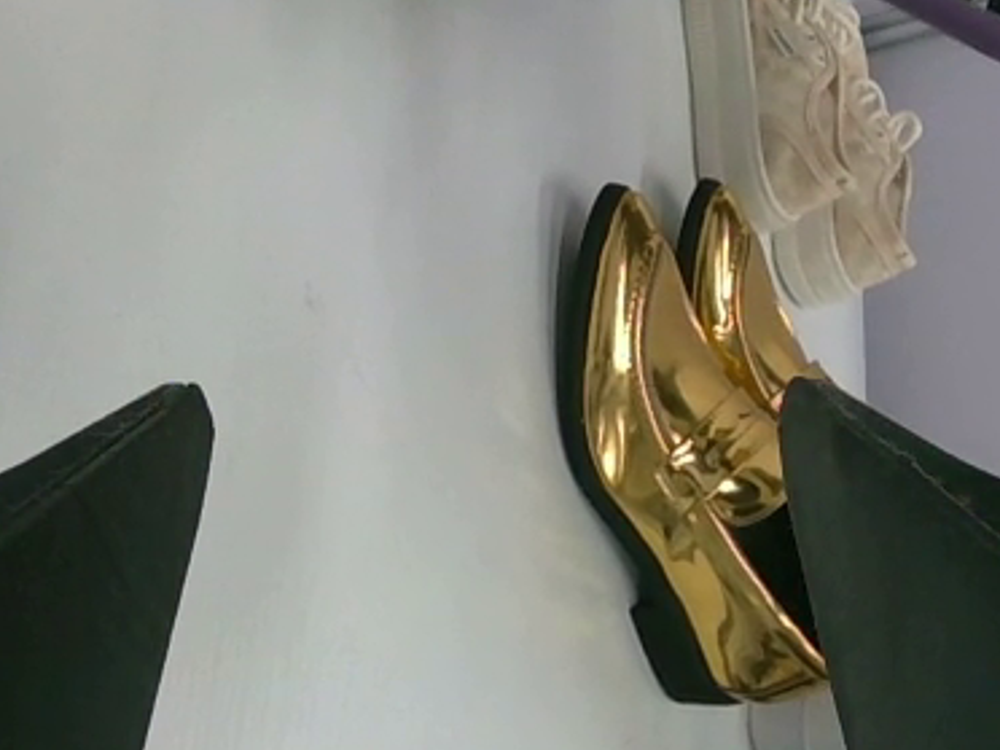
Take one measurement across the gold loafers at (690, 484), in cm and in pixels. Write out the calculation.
Actual size: about 26.8 cm
Endpoints: (586, 227), (777, 698)
Size in pixels = sqrt((777 - 586)^2 + (698 - 227)^2) = 508 px
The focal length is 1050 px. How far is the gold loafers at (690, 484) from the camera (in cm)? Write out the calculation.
Depth = focal length * actual size / size in pixels = 1050 * 26.8 / 508 = 55.4 cm
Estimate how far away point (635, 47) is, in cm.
66.0
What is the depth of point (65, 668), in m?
0.102
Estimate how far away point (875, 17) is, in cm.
103.2
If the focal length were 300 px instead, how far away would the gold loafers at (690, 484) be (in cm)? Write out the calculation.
Depth = focal length * actual size / size in pixels = 300 * 26.8 / 508 = 15.8 cm
